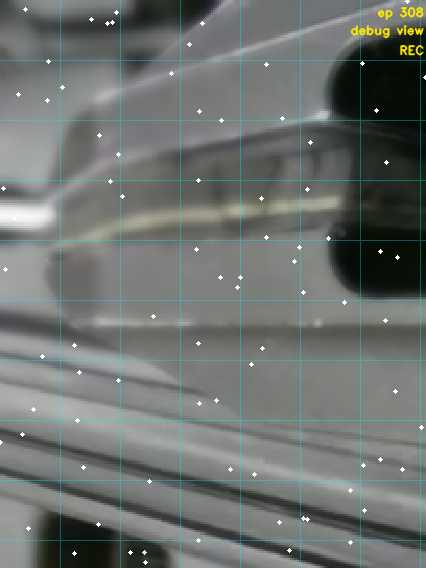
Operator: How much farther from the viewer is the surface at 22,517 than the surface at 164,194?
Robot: 5.8cm
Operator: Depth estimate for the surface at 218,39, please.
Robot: 6.4cm
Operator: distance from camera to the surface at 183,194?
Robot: 6.5cm
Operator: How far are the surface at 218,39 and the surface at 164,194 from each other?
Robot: 1.3cm
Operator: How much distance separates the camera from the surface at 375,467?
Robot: 10.2cm
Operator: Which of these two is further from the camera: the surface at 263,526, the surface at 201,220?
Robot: The surface at 263,526
